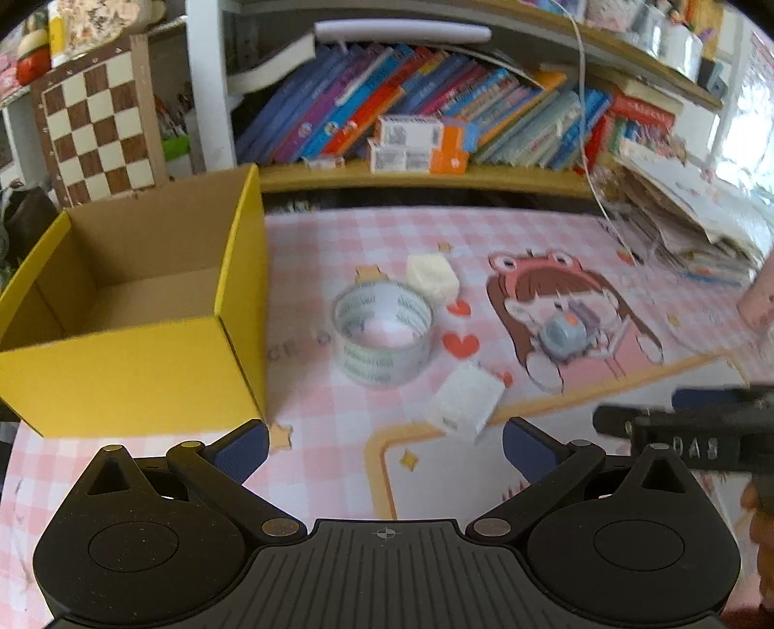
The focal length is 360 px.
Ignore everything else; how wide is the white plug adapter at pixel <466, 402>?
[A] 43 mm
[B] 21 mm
[A]
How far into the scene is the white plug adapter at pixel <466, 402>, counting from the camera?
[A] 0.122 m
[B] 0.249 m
[B]
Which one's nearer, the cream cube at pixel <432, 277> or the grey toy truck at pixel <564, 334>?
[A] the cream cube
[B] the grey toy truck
[B]
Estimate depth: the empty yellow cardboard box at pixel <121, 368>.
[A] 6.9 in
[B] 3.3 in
[A]
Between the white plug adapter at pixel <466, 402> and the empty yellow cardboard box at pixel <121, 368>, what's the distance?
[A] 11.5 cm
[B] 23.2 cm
[B]
